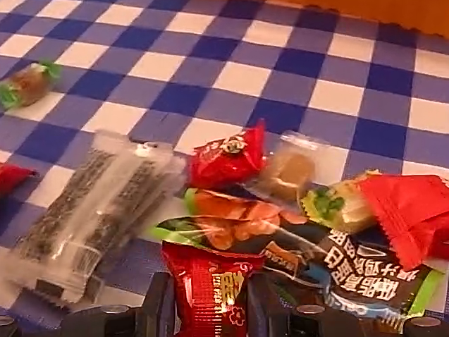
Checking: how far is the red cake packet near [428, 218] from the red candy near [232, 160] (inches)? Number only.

3.6

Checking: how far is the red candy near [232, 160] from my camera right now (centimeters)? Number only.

23.9

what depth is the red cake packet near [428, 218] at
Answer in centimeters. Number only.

19.3

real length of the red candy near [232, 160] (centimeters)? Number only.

3.7

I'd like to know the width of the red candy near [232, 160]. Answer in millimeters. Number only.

22

